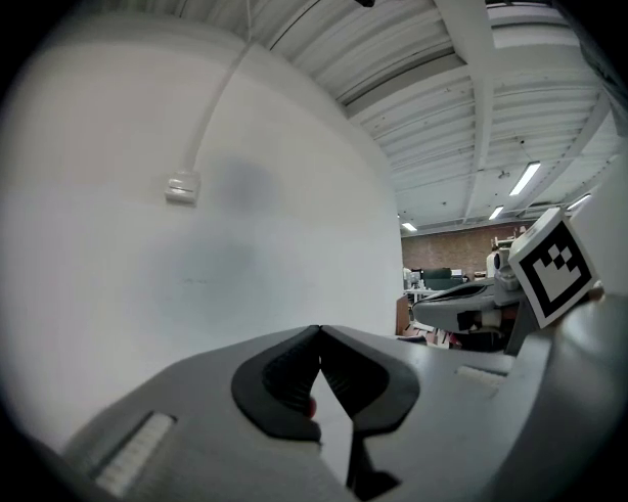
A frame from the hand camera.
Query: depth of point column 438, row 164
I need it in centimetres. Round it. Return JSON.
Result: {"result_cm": 182}
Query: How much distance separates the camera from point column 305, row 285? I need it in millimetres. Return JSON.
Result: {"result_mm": 643}
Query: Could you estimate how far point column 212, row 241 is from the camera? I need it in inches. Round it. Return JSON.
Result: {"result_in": 16}
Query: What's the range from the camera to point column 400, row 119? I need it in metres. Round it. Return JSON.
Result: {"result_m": 1.22}
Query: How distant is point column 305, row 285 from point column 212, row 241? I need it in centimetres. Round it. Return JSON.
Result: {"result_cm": 39}
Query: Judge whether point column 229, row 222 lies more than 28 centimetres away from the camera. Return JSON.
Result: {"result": true}
